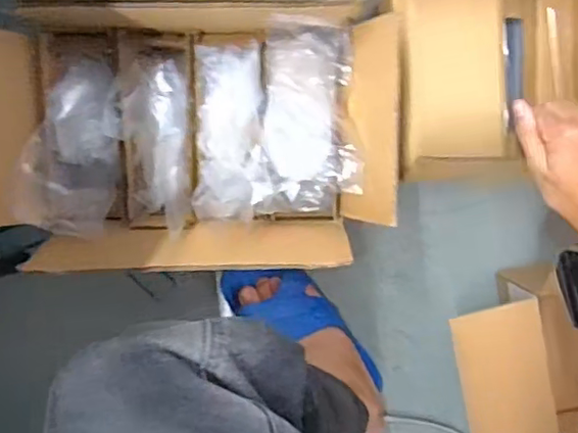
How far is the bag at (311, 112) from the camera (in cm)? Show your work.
Opposite edges: (299, 16), (317, 212)
Actual span ≈ 19.6 cm
Apparent span = √((317 - 299)² + (212 - 16)²) = 197 px
Focal length ≈ 610 px
Distance from the camera = focal length · actual span / apparent span = 610 · 19.6 / 197 = 60.7 cm
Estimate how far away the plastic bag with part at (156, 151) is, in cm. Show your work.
Opposite edges: (168, 48), (173, 232)
Actual span ≈ 18.7 cm
Apparent span = √((173 - 168)² + (232 - 48)²) = 184 px
Distance from the camera = focal length · actual span / apparent span = 610 · 18.7 / 184 = 62.0 cm
